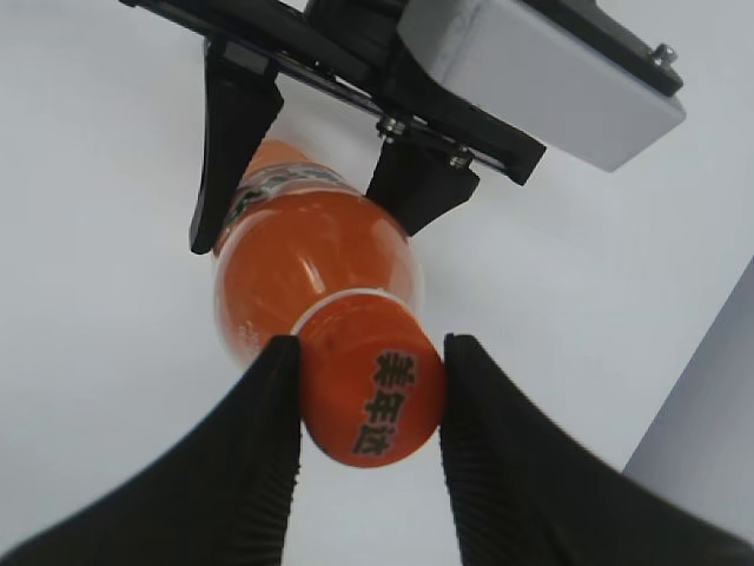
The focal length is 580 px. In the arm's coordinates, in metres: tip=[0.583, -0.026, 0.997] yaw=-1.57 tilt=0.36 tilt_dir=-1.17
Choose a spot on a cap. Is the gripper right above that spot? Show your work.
Cap: at (375, 400)
Spot straight below the gripper: (374, 383)
Gap right in the image ≈ -0.004 m
Gap up in the image ≈ 0.003 m
Image right, in the arm's axes = (cos(yaw), sin(yaw)) = (cos(-1.57), sin(-1.57)) = (0.001, -1.000)
Image up, in the arm's axes = (-sin(yaw), cos(yaw)) = (1.000, 0.001)
Move = gap right * image right + gap up * image up = -0.004 * (0.001, -1.000) + 0.003 * (1.000, 0.001) = (0.003, 0.004) m
Target = tip + move = (0.583, -0.026) + (0.003, 0.004) = (0.586, -0.022) m
Distance to move = sqrt(0.003^2 + 0.004^2) = 0.005 m
Lined up (within 0.02 m)? 0.005 < 0.02, so yes
